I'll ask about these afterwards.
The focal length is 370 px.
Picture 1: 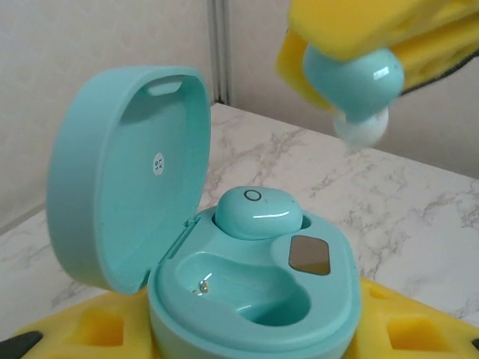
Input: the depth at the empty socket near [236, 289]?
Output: 74 millimetres
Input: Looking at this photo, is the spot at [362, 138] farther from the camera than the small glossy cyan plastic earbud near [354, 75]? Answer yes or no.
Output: yes
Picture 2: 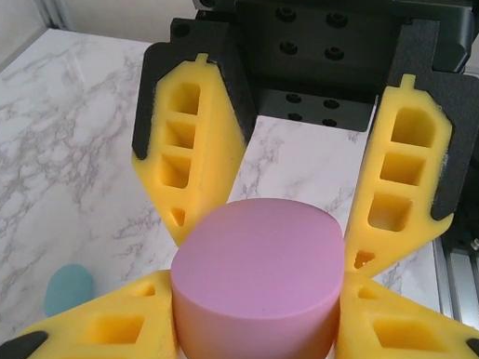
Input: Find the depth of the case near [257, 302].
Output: 66 millimetres
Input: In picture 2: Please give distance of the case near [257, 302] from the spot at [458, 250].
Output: 448 millimetres
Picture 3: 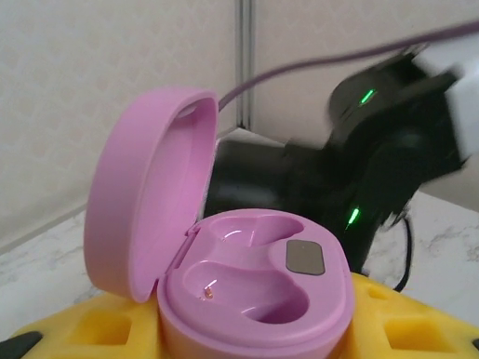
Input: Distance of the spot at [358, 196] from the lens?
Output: 201 millimetres
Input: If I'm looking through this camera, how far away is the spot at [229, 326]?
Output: 63 millimetres
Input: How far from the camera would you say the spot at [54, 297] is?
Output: 488 millimetres
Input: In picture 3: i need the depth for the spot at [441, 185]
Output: 734 millimetres
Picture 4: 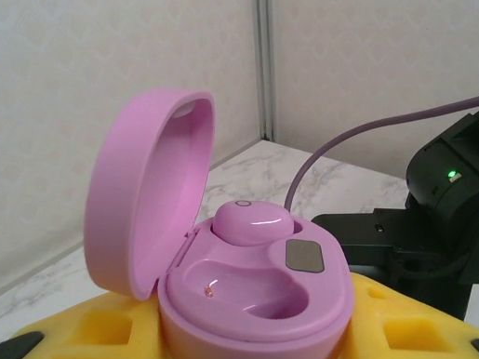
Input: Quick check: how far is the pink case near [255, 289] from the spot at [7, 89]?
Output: 555 millimetres
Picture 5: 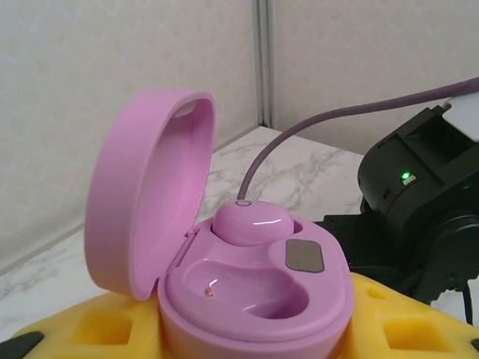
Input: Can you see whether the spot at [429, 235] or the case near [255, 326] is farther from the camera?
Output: the spot at [429, 235]
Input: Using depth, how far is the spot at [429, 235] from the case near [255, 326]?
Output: 150 millimetres
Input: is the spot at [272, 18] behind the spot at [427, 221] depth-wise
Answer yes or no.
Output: yes
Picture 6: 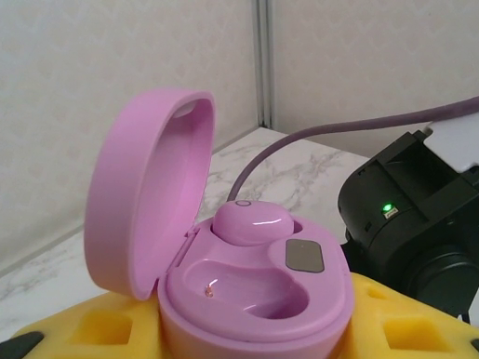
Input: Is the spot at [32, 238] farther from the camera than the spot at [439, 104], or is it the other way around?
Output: the spot at [439, 104]
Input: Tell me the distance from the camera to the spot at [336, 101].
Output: 847 millimetres
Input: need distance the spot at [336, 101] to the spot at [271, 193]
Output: 313 millimetres
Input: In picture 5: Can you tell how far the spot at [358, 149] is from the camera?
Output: 865 millimetres
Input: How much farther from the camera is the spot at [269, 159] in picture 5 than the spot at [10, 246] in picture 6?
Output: 215 millimetres
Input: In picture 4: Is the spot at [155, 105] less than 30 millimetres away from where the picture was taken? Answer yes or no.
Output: no
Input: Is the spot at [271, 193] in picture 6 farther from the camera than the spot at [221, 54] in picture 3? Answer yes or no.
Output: no
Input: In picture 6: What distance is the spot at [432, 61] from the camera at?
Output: 676 millimetres
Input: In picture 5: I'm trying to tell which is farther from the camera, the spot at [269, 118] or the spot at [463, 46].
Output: the spot at [269, 118]
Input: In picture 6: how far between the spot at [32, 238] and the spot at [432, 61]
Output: 777 millimetres
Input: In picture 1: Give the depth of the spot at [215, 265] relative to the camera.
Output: 77 millimetres
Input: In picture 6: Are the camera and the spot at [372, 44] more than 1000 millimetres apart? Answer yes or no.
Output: no
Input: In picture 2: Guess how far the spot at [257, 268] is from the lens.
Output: 75 millimetres
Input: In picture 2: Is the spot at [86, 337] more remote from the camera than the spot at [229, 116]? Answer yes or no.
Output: no
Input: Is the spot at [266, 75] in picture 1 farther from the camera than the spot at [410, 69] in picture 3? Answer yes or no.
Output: yes
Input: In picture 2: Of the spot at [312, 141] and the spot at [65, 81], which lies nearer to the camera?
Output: the spot at [312, 141]
